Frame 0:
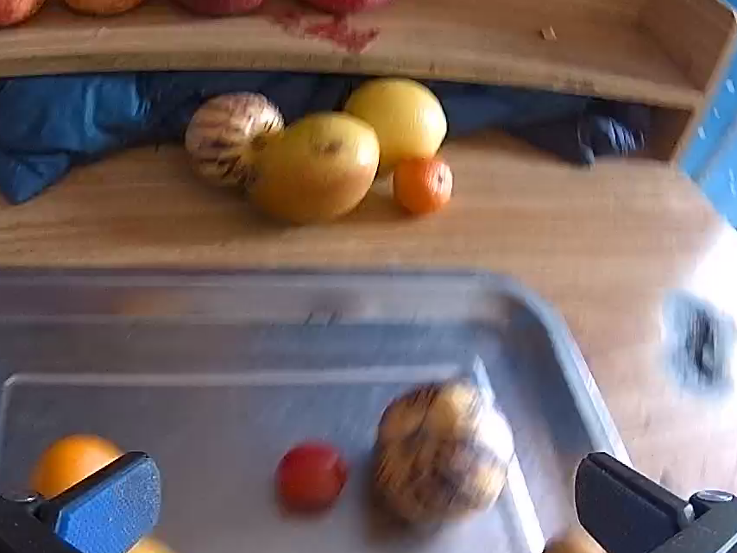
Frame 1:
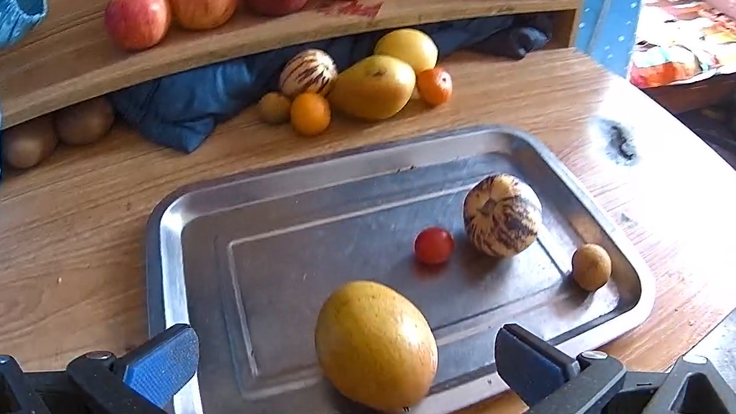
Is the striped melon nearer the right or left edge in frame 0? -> left
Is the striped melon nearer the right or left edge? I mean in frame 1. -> right
